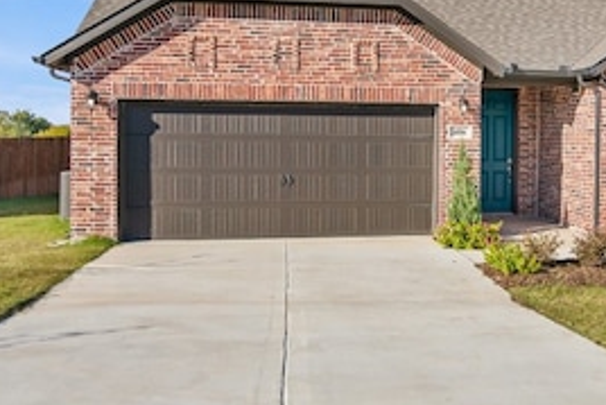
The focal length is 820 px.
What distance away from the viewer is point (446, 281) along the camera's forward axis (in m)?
9.99

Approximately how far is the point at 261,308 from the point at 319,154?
5.55 meters

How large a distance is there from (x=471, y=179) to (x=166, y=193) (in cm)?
499

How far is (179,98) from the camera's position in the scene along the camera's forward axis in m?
13.4

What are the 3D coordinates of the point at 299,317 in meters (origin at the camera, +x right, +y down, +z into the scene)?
(-0.01, 1.11, 8.16)

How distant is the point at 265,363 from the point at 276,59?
767cm

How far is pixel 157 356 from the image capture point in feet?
22.6

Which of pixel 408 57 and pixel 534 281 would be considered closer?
pixel 534 281

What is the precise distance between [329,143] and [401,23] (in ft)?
7.74

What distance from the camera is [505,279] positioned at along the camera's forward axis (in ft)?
32.7

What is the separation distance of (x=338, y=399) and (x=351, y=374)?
1.95ft

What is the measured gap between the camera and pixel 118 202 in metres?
13.6

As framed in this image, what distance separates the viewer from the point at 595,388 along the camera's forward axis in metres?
5.71

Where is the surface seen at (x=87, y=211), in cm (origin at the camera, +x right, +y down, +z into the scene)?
(-331, 11, 1348)

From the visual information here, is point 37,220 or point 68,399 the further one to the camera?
point 37,220

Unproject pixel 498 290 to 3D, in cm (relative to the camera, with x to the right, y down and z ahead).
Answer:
(229, 104, 945)

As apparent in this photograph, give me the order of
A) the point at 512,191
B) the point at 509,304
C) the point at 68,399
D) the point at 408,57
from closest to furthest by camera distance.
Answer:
the point at 68,399 < the point at 509,304 < the point at 408,57 < the point at 512,191

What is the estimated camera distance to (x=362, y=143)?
13.8 meters

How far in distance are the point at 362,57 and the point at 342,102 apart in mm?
827

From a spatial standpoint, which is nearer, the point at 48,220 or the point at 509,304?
the point at 509,304

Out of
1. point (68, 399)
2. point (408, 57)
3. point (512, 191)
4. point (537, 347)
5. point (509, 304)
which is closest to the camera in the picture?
point (68, 399)

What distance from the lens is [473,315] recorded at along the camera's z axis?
26.9 feet

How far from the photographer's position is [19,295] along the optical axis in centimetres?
933
